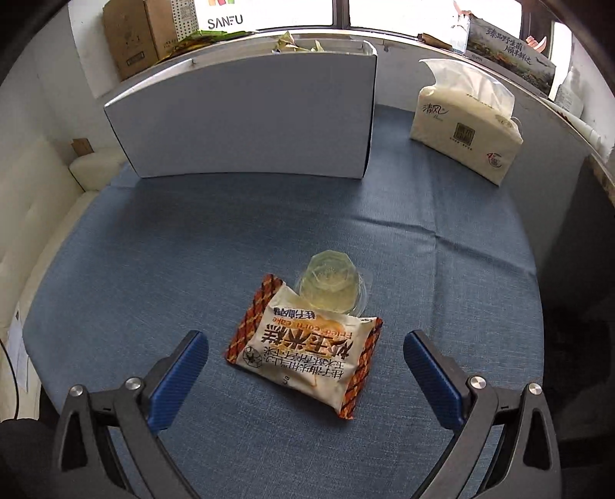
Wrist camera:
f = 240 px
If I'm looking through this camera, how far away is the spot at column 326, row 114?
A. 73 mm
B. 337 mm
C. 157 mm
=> C. 157 mm
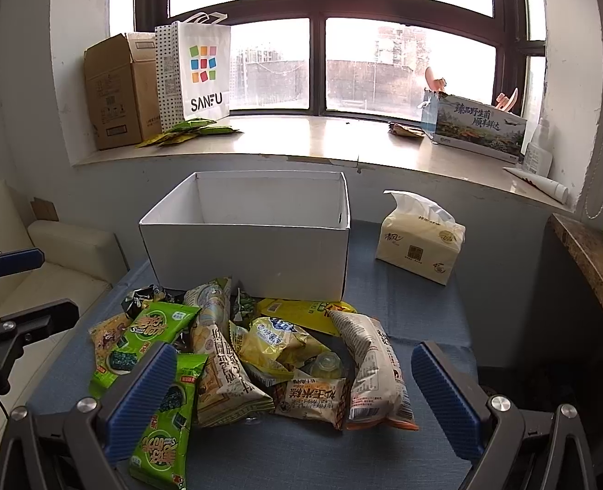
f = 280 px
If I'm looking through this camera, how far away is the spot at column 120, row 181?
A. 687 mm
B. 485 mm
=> A. 687 mm
